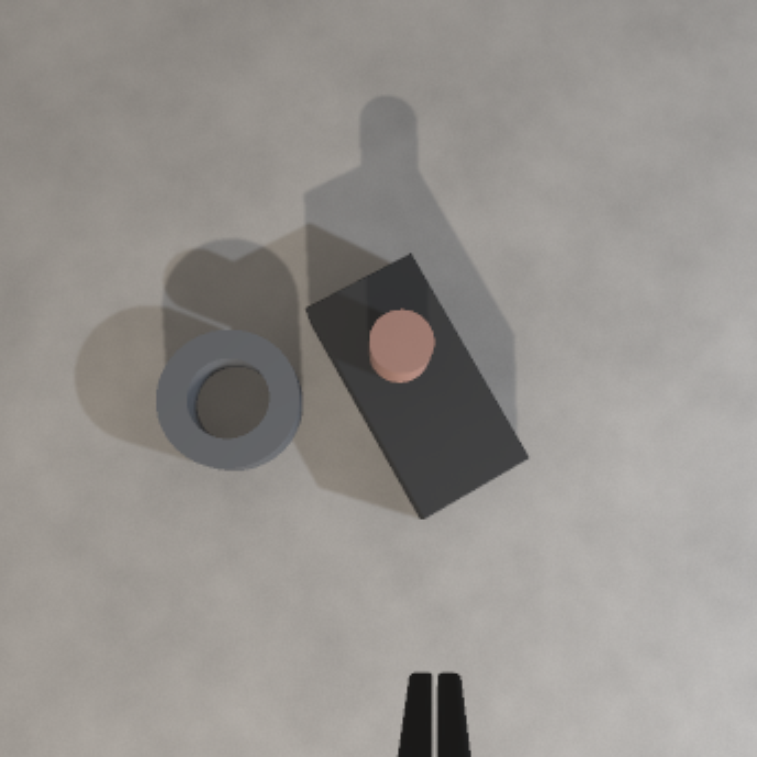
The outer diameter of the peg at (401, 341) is 0.024 metres.
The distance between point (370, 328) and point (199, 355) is 0.068 metres.
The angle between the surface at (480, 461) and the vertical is 90°.
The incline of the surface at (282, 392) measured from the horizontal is 0°.
